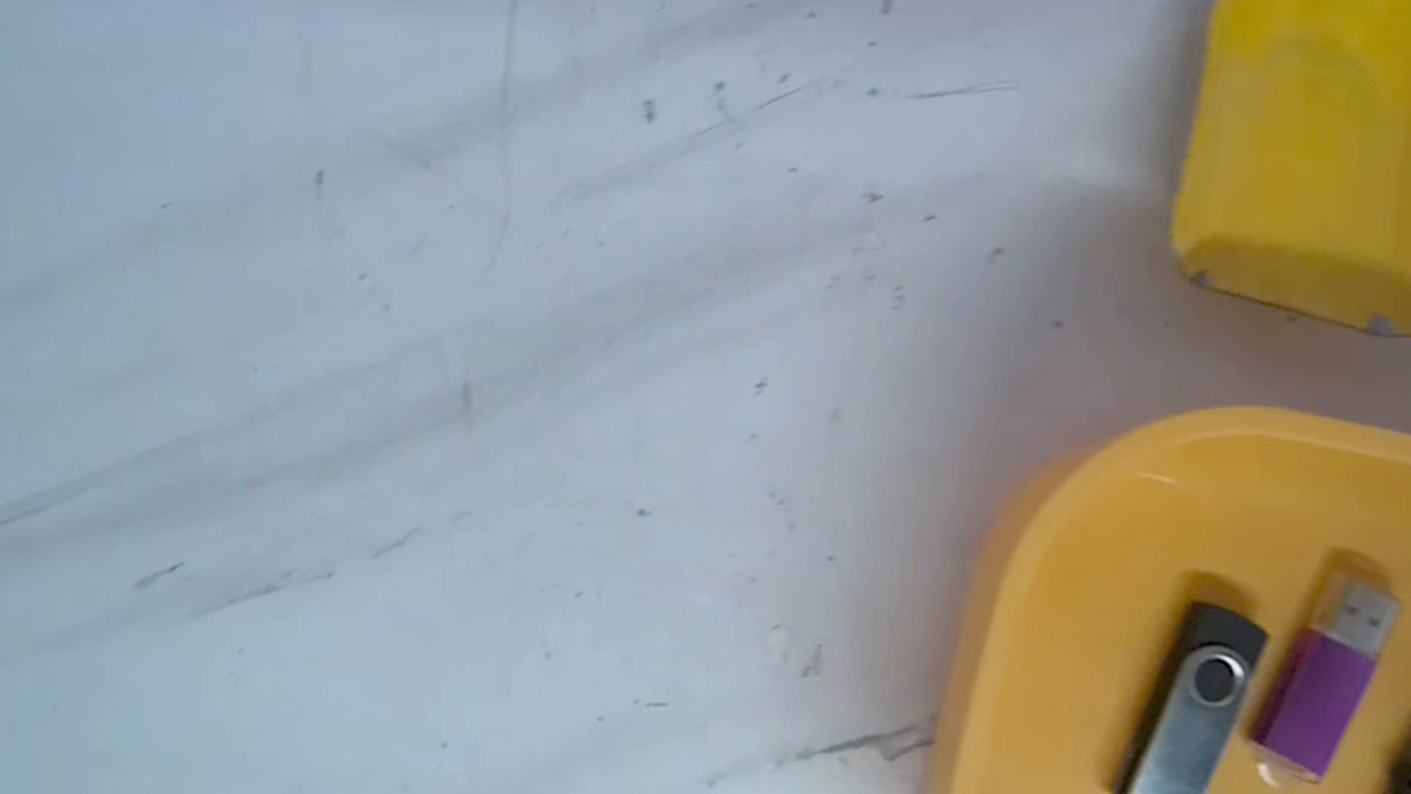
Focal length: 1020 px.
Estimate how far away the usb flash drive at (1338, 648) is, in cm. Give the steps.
Real span ≈ 4.8 cm
Edge pixels: (1281, 767), (1369, 584)
Span in the image = √((1369 − 1281)² + (767 − 584)²) = 203 px
Depth = focal length × real span ÷ span in the image = 1020 × 4.8 ÷ 203 = 24.1 cm
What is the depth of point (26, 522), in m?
0.305
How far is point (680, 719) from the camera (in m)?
0.283
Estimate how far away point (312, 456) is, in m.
0.295
